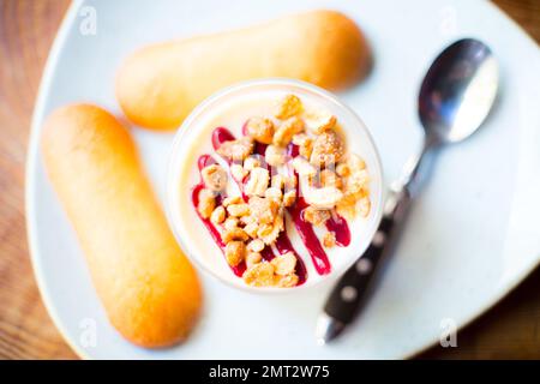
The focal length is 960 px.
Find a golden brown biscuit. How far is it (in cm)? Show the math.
Location: (239, 59)
Opposite edges: (117, 90), (361, 37)
Size in the image = sqrt((361 - 117)**2 + (90 - 37)**2) = 250 px
Physical size ~ 9.7 cm
Depth = focal length * physical size / size in the image = 960 * 9.7 / 250 = 37.2 cm
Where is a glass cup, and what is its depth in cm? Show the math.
Location: (202, 141)
Opposite edges: (168, 179), (382, 184)
Size in the image = sqrt((382 - 168)**2 + (184 - 179)**2) = 214 px
Physical size ~ 7.9 cm
Depth = focal length * physical size / size in the image = 960 * 7.9 / 214 = 35.4 cm
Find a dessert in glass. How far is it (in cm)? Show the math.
Location: (273, 185)
Opposite edges: (169, 171), (381, 202)
Size in the image = sqrt((381 - 169)**2 + (202 - 171)**2) = 214 px
Physical size ~ 7.7 cm
Depth = focal length * physical size / size in the image = 960 * 7.7 / 214 = 34.5 cm
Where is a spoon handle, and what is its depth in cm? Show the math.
Location: (365, 267)
Opposite edges: (324, 340), (407, 189)
Size in the image = sqrt((407 - 324)**2 + (340 - 189)**2) = 172 px
Physical size ~ 6.5 cm
Depth = focal length * physical size / size in the image = 960 * 6.5 / 172 = 36.3 cm
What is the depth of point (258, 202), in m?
0.338
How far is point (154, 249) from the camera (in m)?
0.370
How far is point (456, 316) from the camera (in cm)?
36.7
